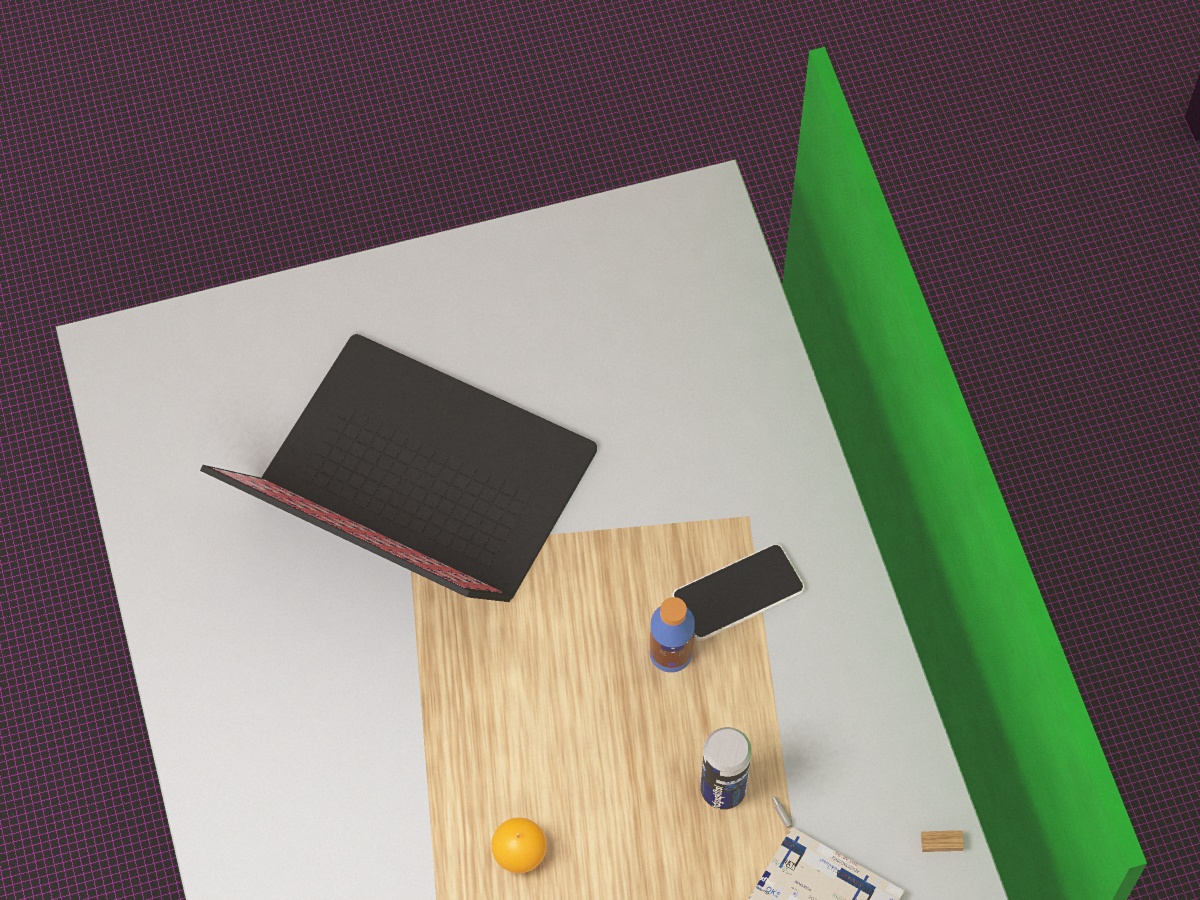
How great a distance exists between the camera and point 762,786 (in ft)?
10.354

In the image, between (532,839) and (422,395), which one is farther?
(422,395)

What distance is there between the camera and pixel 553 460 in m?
3.334

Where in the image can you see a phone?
(740, 591)

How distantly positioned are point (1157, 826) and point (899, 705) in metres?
0.831

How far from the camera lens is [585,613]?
3255 mm

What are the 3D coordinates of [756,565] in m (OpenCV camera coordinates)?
(0.188, 0.139, 3.274)

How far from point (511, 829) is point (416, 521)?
425 millimetres

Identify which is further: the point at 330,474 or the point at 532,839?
the point at 330,474

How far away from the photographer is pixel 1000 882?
10.183ft

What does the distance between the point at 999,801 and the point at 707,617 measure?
1.549 feet

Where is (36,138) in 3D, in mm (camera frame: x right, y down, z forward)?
(-907, -502, 4394)

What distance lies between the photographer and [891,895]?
308.4cm

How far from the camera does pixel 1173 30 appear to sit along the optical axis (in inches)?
176.65

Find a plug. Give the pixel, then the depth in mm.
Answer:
(782, 813), 3131 mm

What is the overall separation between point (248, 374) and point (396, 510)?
274 millimetres

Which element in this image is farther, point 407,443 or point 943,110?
point 943,110

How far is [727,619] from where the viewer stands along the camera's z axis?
324.2 centimetres

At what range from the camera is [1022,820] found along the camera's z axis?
331.8cm
